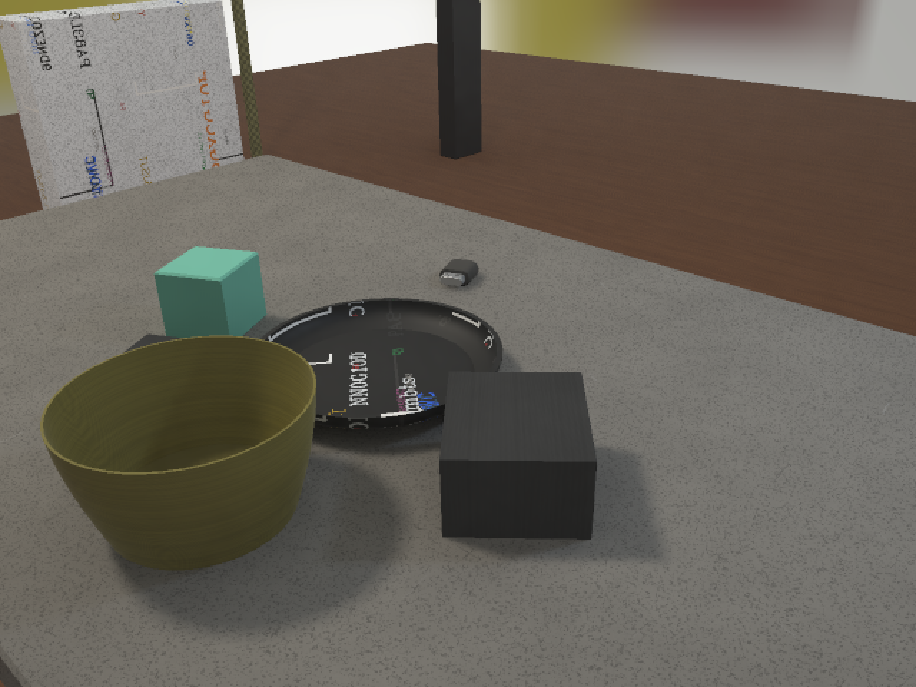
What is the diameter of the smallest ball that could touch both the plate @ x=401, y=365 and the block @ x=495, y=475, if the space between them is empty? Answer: Roughly 0.6 centimeters
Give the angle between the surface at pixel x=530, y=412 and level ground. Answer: Roughly 0 degrees
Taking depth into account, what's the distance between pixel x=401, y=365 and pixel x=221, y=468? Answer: Roughly 19.1 centimeters
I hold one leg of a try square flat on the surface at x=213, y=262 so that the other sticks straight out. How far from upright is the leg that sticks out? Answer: Roughly 0 degrees
